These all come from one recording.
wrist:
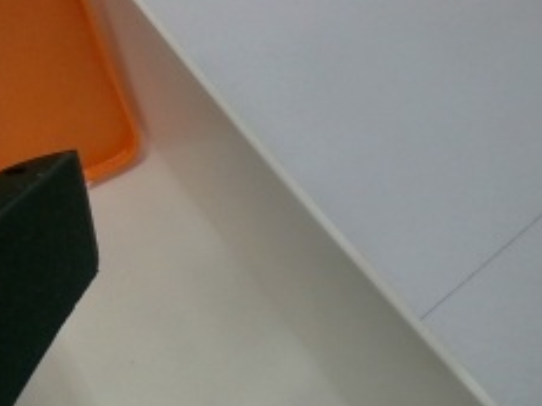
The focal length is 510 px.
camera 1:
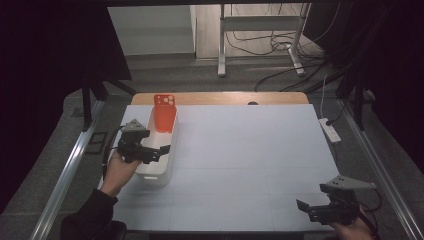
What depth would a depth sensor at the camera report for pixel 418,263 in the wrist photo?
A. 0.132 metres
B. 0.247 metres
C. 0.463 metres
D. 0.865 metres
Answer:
B
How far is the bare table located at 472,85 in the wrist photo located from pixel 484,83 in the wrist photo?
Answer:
0.009 metres
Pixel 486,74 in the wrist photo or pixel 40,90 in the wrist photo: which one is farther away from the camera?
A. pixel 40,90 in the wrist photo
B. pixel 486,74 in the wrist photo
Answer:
B
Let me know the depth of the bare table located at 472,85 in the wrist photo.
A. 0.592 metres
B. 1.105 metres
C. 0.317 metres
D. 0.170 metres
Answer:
C
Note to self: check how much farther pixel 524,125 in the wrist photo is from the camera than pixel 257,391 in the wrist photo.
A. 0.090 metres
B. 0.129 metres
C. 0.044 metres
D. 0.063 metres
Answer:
A
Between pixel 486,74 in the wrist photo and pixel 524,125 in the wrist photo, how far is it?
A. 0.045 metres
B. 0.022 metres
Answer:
A
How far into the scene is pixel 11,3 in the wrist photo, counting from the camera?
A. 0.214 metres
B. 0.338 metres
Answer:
A
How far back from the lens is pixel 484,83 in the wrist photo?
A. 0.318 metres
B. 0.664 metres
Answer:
A
